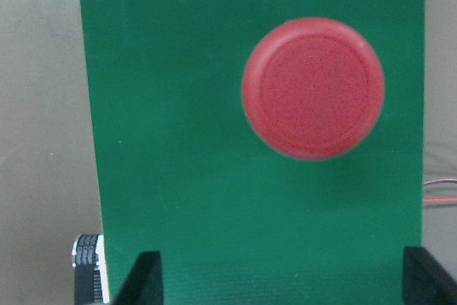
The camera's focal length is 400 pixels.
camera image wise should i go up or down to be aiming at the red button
up

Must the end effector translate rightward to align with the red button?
yes

